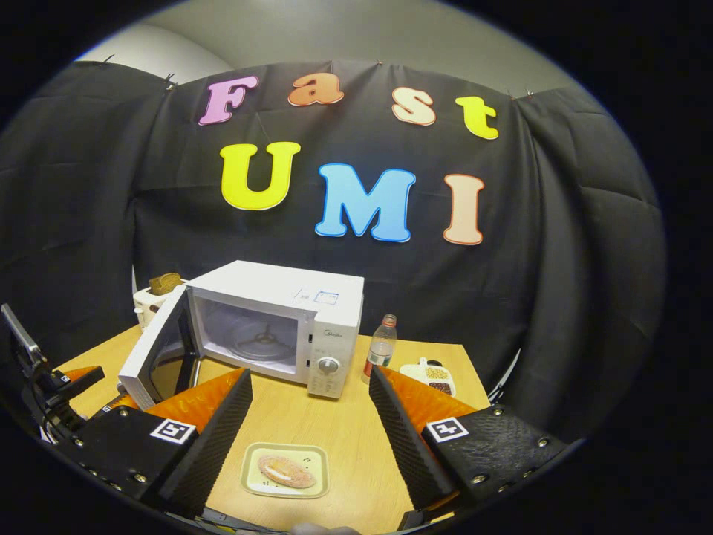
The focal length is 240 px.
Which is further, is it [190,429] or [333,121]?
[333,121]

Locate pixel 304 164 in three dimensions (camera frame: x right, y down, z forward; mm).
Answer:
(-170, -423, 771)

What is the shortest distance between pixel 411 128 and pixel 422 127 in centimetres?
5.0

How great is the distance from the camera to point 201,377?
416 mm

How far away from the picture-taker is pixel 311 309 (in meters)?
0.429

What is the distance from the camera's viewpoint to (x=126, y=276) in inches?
26.98

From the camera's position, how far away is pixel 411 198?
0.808 meters

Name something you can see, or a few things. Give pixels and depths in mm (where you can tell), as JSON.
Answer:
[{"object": "food", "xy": [284, 469]}, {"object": "tabletop", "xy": [345, 438], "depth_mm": 358}]

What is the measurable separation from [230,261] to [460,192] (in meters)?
0.938

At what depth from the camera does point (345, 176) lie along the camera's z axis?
79.0 centimetres

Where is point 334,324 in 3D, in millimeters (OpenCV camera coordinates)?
(-36, 112, 402)

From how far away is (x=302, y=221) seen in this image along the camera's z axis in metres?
0.819

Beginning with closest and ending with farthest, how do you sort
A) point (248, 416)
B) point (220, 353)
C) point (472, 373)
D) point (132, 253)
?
1. point (248, 416)
2. point (220, 353)
3. point (472, 373)
4. point (132, 253)

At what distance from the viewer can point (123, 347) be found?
0.400 meters

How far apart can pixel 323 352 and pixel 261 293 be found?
0.192m

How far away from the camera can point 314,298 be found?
0.482 m

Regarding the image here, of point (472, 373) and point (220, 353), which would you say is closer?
point (220, 353)

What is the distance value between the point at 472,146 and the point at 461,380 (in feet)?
3.055
